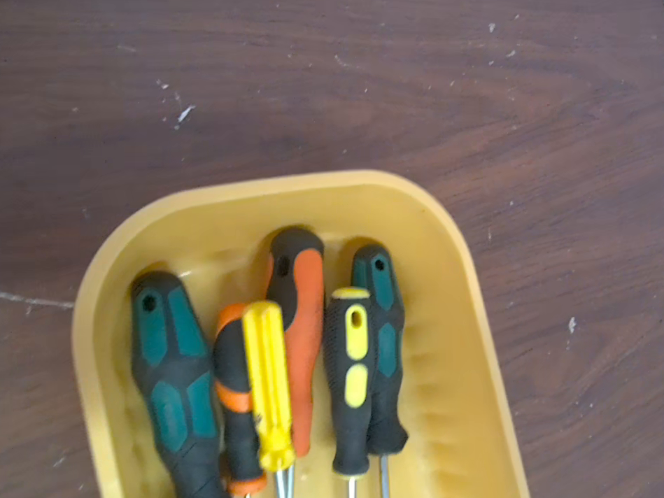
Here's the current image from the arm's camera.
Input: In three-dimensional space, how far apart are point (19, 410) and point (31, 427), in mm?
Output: Straight-line distance, point (19, 410) to point (31, 427): 8mm.
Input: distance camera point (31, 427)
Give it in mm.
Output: Relative to the camera, point (31, 427) sits at a depth of 197mm.
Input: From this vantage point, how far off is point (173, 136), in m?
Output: From where the picture was taken, point (173, 136) is about 0.244m away.
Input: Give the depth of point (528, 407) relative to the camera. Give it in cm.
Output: Relative to the camera, point (528, 407) sits at a depth of 29.6cm.
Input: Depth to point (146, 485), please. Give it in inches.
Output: In this image, the depth of point (146, 485) is roughly 7.6in.
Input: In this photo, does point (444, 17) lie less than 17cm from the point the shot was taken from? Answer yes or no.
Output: No
